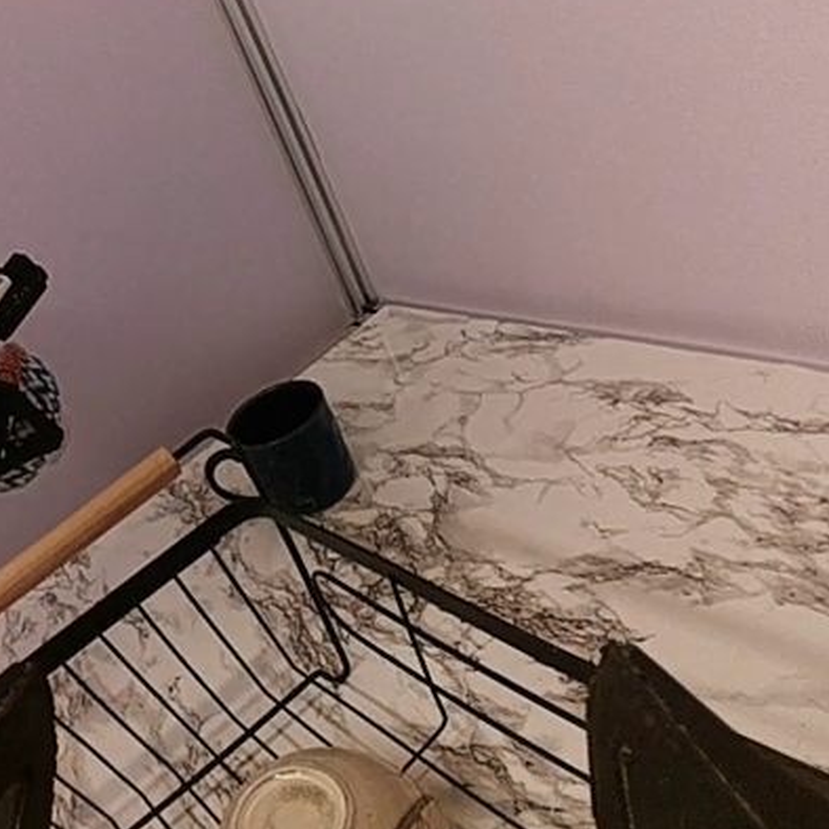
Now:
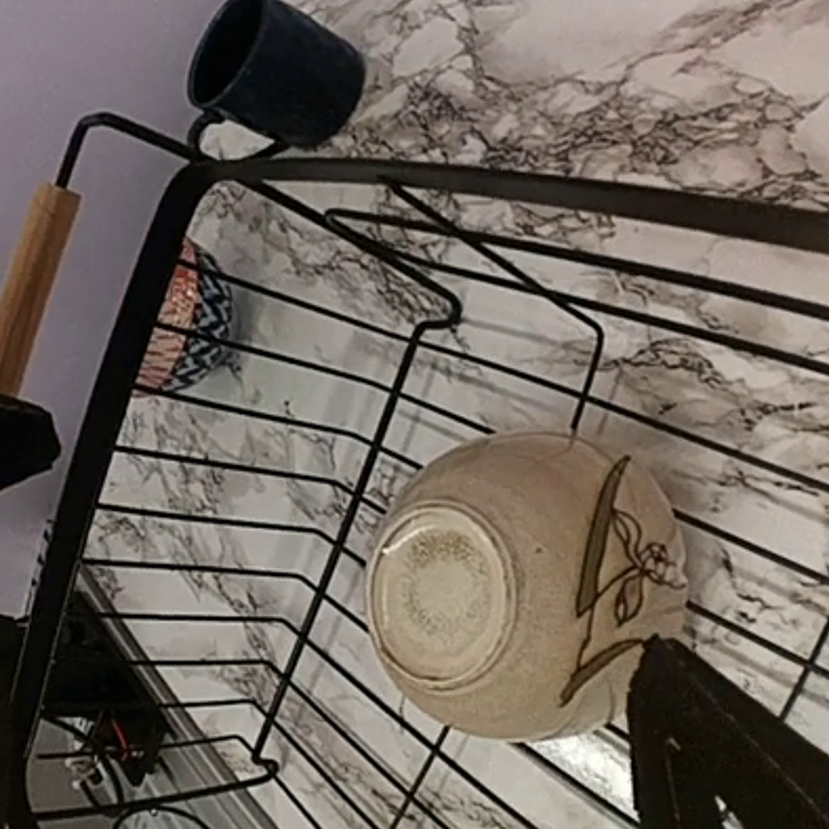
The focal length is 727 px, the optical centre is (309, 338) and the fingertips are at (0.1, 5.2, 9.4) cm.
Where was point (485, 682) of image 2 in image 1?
out of view
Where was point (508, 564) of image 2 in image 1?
[349, 814]
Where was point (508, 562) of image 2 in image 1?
[350, 813]
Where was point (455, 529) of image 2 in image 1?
[320, 785]
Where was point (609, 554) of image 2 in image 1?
out of view
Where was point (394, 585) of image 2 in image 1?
[259, 807]
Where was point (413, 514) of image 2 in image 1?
[292, 768]
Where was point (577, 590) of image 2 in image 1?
out of view
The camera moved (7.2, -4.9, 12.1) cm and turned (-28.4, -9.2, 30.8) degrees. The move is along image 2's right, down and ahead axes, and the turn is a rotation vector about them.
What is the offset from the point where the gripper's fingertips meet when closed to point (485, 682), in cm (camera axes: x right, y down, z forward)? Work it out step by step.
In image 1: out of view, so can't triangulate
Estimated depth ≈ 19.1 cm
Right of the camera ≈ 5.1 cm
Down from the camera ≈ 10.0 cm
From the fingertips = (right, down, depth) − fingertips = (5.1, 10.0, 19.1) − (0.1, 5.2, 9.4) = (5.0, 4.8, 9.7) cm
If I closed now, would that point be between the fingertips? no
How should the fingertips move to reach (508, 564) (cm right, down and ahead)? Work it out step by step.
In image 1: (349, 814)
Lens distortion: too large to triangulate
Estimated depth ≈ 19.2 cm
Right of the camera ≈ 5.6 cm
Down from the camera ≈ 6.4 cm
From the fingertips = (right, down, depth) − fingertips = (5.6, 6.4, 19.2) − (0.1, 5.2, 9.4) = (5.5, 1.2, 9.8) cm
If I closed now, would that point be between the fingertips? no
